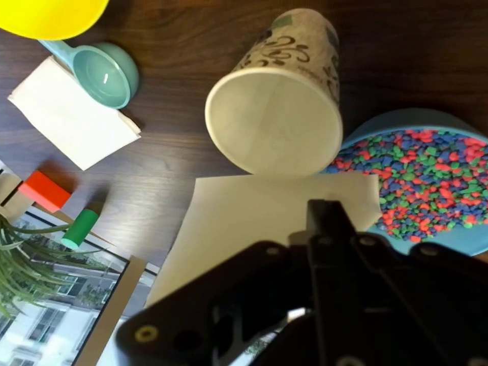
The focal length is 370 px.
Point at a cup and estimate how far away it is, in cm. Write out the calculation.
Pixel: (274, 122)
Edge pixels: (208, 96), (338, 90)
Size in pixels = √((338 - 208)² + (96 - 90)²) = 130 px
Real size ≈ 7.9 cm
Distance = focal length · real size / size in pixels = 370 · 7.9 / 130 = 22.5 cm
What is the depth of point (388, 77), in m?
0.309
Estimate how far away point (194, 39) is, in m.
0.329
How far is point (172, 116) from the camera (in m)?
0.404
